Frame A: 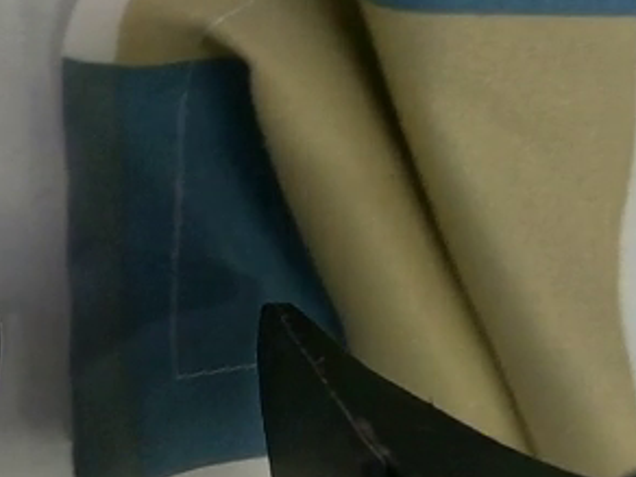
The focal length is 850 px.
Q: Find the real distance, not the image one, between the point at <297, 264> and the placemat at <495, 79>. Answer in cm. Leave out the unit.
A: 4.6
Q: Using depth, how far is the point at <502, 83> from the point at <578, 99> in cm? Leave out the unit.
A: 1.8
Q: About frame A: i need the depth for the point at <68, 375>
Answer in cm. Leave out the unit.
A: 15.1
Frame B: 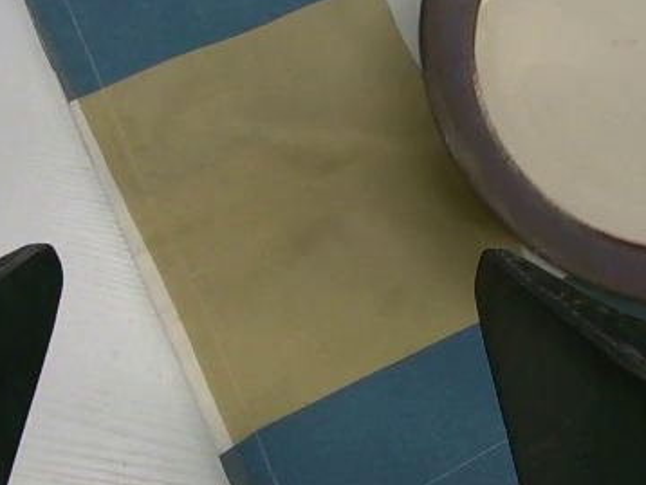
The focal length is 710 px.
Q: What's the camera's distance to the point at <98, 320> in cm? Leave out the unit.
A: 35.4
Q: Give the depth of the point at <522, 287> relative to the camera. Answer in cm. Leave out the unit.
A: 12.4
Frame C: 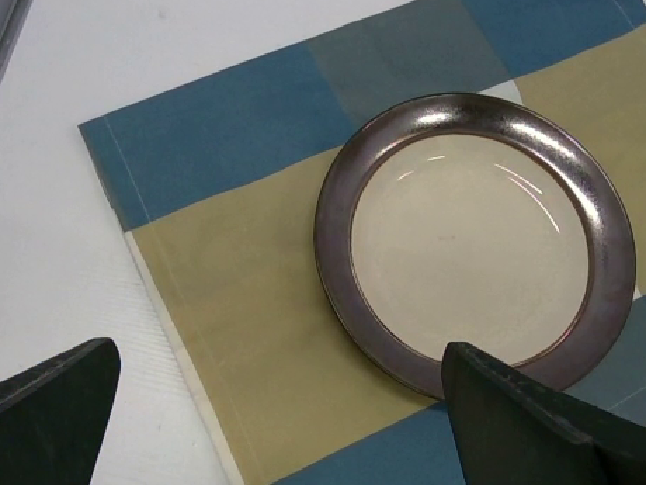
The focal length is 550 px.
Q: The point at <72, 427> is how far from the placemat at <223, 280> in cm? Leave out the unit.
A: 25.9
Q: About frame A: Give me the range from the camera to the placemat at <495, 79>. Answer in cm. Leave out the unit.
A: 14.6
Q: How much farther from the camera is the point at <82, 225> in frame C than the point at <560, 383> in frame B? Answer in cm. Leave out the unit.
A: 26.9
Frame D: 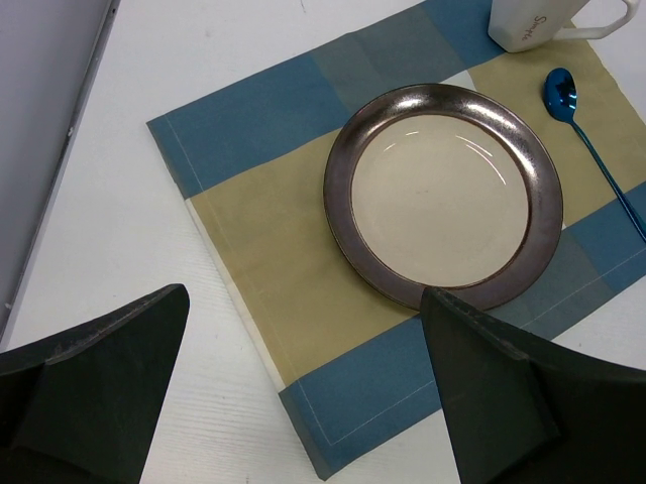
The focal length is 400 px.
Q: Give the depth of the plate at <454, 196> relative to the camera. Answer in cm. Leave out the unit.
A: 37.8
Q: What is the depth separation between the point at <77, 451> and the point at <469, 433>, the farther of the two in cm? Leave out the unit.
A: 2.2
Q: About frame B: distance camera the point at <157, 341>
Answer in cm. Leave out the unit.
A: 35.5
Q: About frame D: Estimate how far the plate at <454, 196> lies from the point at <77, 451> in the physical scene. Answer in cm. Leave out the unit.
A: 35.9
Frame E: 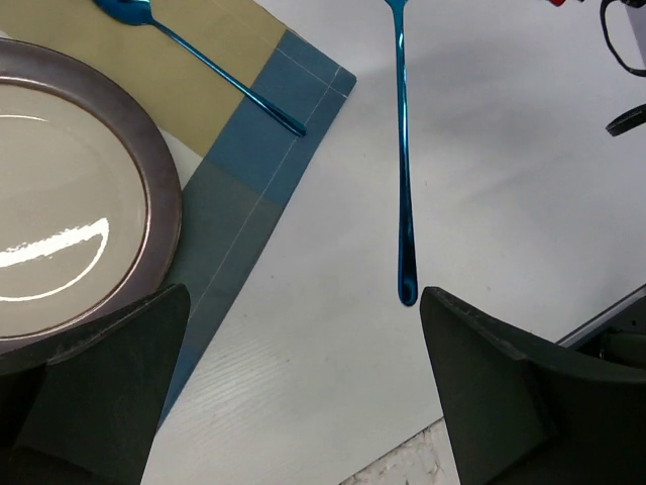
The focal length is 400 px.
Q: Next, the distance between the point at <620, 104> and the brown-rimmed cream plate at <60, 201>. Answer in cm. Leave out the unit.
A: 65.7
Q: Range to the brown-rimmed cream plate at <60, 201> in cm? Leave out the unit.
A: 28.3
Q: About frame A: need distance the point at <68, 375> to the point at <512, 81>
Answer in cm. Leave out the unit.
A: 9.3
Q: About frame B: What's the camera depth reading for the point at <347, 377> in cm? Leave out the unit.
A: 36.0
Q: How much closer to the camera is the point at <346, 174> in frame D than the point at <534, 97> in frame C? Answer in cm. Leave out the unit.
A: 8.0
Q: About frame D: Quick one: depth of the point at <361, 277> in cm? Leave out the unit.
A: 34.8
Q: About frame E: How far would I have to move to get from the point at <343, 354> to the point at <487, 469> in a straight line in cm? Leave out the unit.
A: 27.1
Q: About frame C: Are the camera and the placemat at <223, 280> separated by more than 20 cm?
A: yep
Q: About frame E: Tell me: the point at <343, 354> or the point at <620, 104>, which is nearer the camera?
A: point at <343, 354>
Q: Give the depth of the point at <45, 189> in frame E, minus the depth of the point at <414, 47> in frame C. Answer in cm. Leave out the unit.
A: -16.9
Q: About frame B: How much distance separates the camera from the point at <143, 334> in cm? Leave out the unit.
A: 35.5
